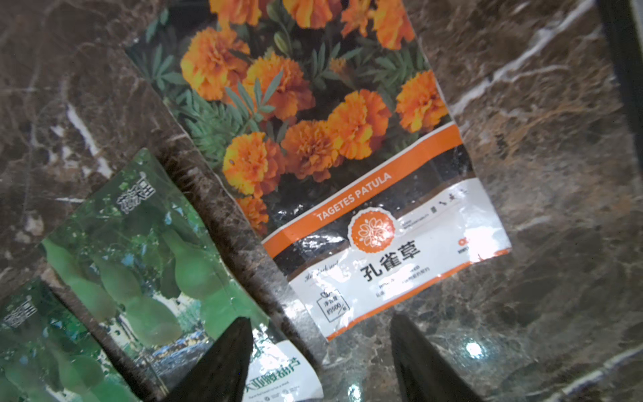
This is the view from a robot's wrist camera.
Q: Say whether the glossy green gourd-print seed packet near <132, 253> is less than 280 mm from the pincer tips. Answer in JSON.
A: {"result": true}
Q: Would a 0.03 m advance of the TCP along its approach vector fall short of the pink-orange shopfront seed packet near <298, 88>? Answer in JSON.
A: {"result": true}
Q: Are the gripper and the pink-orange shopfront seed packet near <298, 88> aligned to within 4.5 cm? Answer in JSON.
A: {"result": false}
